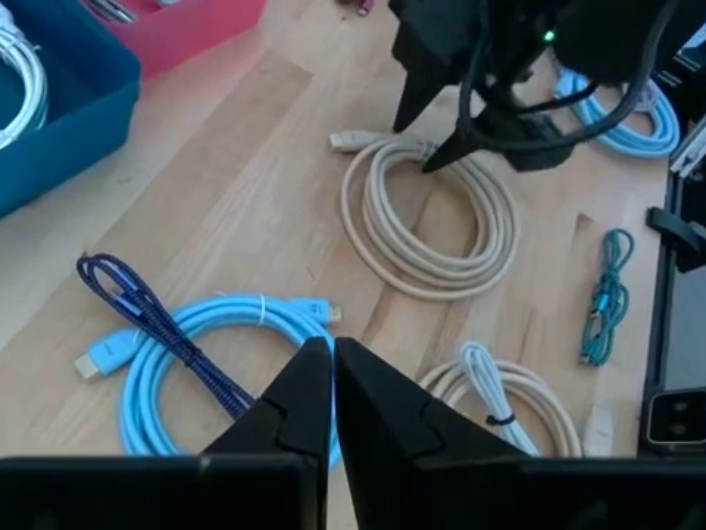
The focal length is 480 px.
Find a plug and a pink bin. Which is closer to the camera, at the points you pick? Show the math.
Plug: at (112, 352), depth ≈ 27.9 cm
Pink bin: at (174, 31), depth ≈ 35.5 cm
Depths: 27.9 < 35.5
Closer: plug
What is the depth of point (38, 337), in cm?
28.3
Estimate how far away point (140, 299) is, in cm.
27.6
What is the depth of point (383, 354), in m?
0.340
